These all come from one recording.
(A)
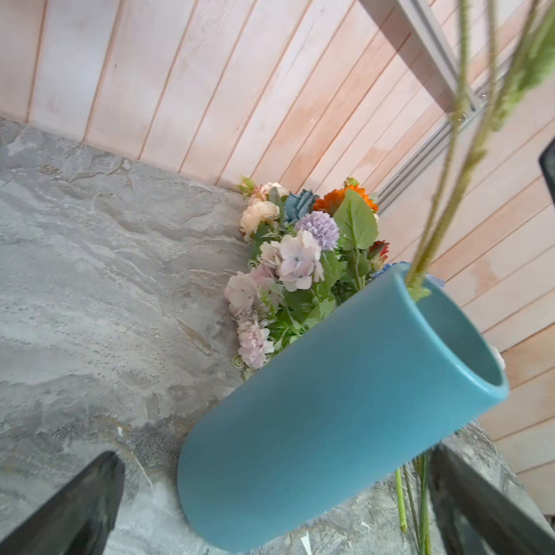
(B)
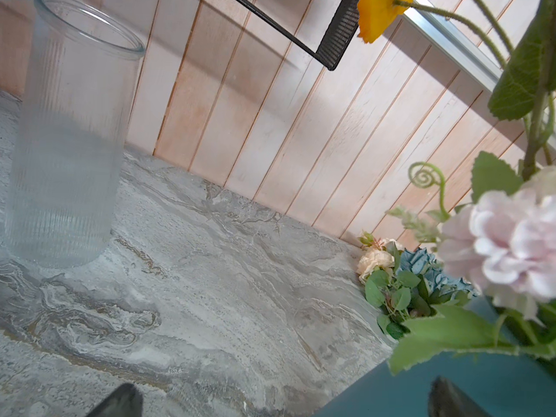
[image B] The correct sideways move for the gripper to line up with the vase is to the left.
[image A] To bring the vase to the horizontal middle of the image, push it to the left.
